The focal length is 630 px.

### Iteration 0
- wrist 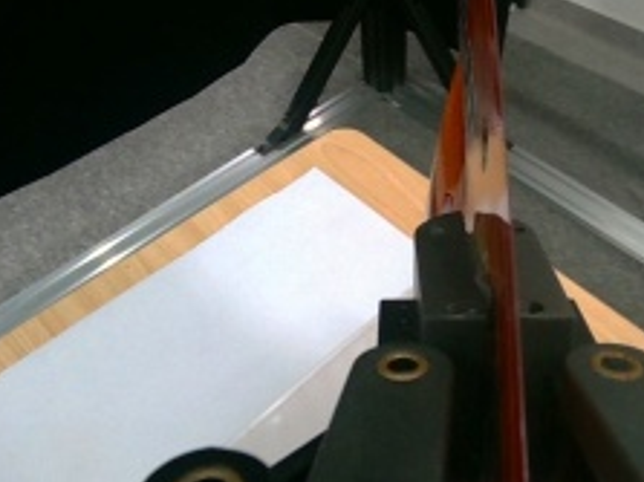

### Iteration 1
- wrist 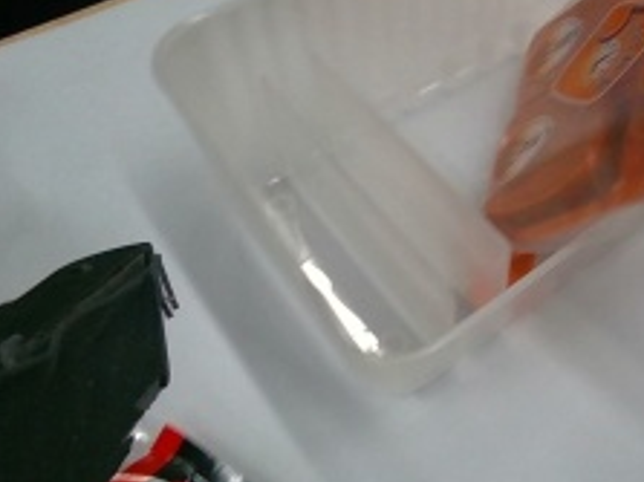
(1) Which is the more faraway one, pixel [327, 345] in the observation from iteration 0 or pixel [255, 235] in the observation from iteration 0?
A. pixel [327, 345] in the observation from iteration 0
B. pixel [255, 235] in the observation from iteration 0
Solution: B. pixel [255, 235] in the observation from iteration 0

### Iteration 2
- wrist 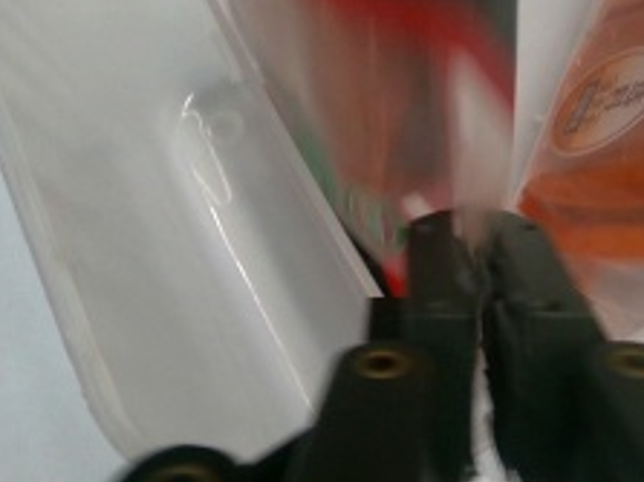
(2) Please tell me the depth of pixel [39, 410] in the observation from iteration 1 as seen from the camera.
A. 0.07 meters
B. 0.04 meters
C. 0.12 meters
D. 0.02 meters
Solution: A. 0.07 meters
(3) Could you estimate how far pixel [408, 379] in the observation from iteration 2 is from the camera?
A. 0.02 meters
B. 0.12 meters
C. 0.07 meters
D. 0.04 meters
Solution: C. 0.07 meters
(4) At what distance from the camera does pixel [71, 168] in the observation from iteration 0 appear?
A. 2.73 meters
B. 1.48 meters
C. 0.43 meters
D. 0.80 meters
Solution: B. 1.48 meters
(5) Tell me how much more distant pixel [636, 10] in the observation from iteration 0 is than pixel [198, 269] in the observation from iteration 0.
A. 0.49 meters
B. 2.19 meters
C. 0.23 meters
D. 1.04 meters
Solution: D. 1.04 meters
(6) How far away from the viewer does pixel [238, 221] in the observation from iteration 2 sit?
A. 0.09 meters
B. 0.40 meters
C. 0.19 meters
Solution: C. 0.19 meters
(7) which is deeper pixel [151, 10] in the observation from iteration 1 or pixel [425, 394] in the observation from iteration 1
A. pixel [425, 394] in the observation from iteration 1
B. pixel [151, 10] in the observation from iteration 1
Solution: B. pixel [151, 10] in the observation from iteration 1
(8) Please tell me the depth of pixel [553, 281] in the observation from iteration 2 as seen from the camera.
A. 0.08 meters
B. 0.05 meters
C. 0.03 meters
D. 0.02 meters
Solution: A. 0.08 meters
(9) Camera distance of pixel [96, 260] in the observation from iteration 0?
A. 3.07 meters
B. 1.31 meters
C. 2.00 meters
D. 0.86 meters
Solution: B. 1.31 meters
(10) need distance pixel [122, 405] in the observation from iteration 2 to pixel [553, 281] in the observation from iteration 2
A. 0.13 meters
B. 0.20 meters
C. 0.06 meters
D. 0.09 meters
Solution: A. 0.13 meters
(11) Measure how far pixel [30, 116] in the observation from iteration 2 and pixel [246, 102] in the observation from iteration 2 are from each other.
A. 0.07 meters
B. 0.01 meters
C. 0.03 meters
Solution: A. 0.07 meters
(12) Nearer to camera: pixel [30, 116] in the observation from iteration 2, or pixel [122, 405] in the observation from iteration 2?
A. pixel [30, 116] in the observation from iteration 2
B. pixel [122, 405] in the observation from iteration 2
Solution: B. pixel [122, 405] in the observation from iteration 2
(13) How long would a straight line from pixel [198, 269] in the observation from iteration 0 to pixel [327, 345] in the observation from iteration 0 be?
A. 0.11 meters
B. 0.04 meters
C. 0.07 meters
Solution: A. 0.11 meters
